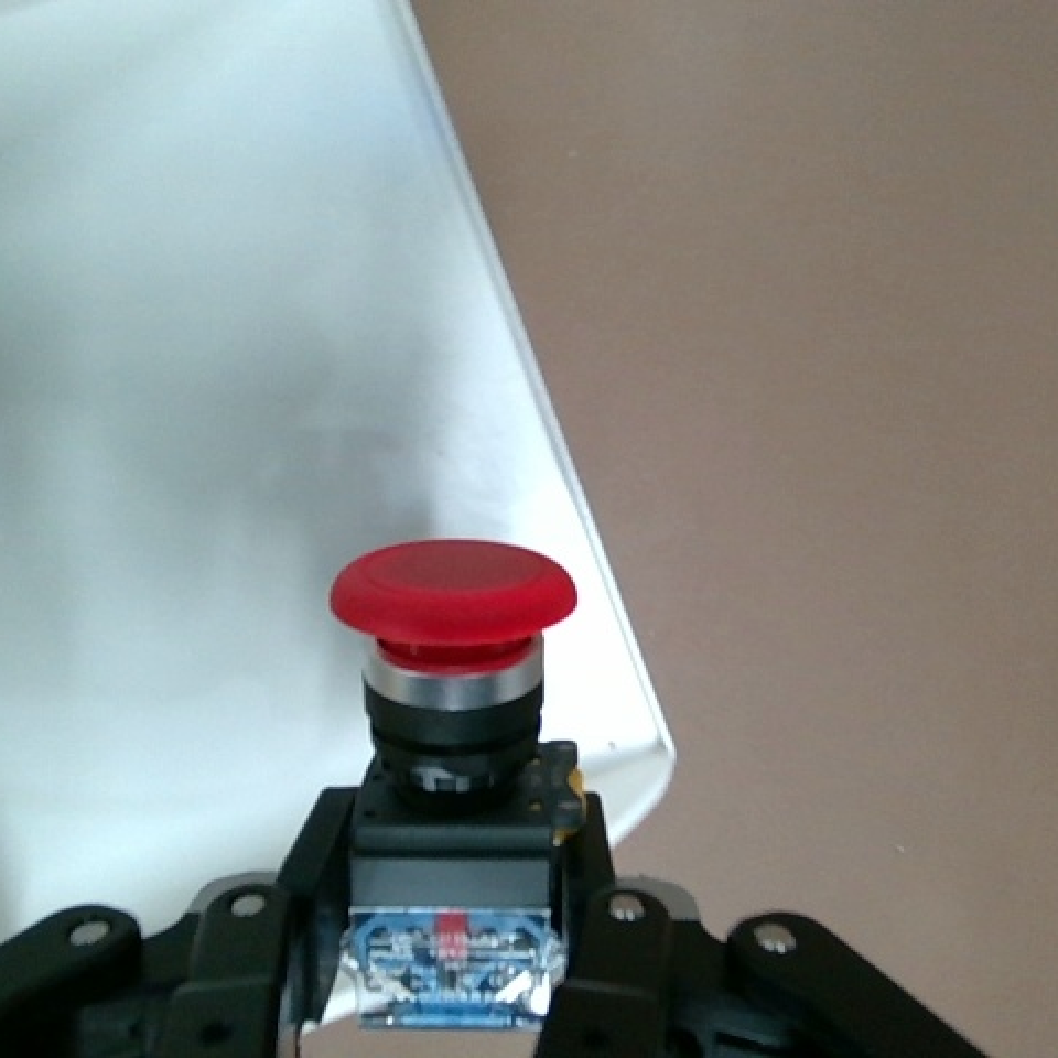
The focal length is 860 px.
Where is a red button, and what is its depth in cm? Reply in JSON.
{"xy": [444, 605], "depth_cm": 13.1}
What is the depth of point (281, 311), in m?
0.251
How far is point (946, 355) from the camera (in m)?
0.384
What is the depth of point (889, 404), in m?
0.383
